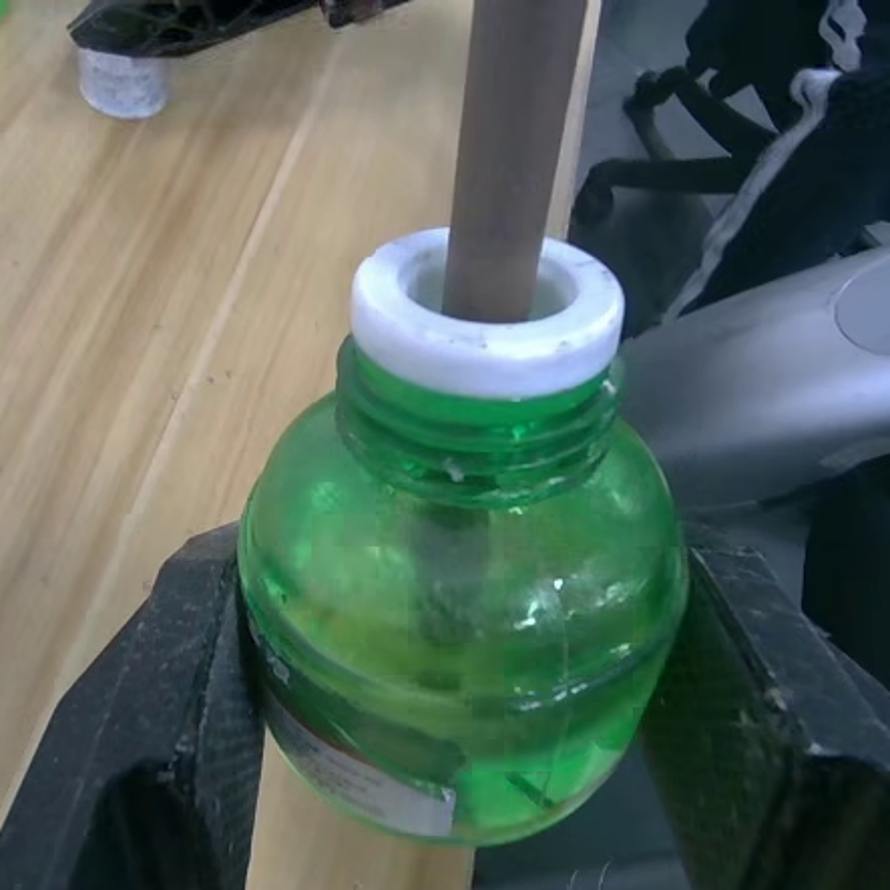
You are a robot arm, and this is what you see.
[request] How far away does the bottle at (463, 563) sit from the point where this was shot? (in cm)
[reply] 6.4 centimeters
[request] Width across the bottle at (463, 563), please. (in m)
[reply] 0.040 meters
